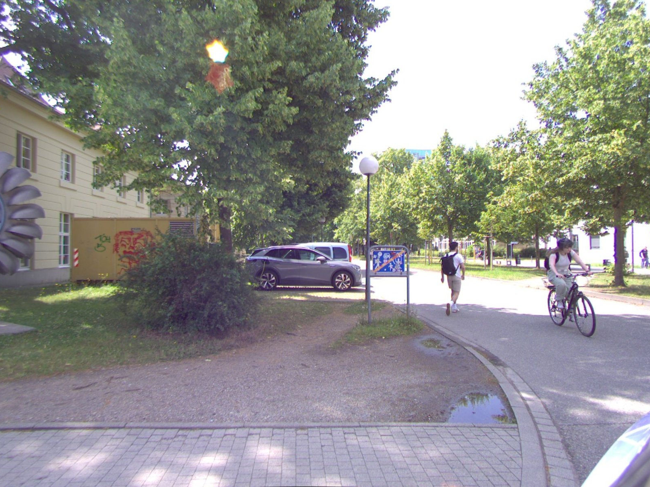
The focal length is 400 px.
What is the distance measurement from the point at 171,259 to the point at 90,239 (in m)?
11.9

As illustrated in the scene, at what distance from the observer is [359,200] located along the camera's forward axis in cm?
6326

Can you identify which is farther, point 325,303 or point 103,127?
point 325,303

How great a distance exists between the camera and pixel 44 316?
25.5 ft

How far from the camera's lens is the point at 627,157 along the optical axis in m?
12.6

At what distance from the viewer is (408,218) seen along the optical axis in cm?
3850

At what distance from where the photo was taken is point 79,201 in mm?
21996

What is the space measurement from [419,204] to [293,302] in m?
17.5

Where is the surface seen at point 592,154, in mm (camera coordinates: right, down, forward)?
(7712, -2469, 11945)

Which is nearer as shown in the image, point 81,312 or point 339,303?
point 81,312

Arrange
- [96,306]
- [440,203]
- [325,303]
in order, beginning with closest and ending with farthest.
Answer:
[96,306] < [325,303] < [440,203]

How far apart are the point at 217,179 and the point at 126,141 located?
146cm

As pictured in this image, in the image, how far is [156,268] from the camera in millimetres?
6550

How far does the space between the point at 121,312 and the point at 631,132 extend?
1396 cm

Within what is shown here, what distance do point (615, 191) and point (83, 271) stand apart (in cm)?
1947

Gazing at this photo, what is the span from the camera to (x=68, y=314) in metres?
8.02

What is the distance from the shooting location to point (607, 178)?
12.3m

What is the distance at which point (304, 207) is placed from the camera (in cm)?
2698

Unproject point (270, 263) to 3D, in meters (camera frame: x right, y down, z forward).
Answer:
(-2.00, 0.69, 14.66)

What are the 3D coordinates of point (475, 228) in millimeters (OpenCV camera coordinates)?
(10436, -987, 28541)

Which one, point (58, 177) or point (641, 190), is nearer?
point (641, 190)

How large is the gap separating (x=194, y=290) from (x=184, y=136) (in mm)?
2246

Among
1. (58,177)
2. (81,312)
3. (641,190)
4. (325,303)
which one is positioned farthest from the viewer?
(58,177)
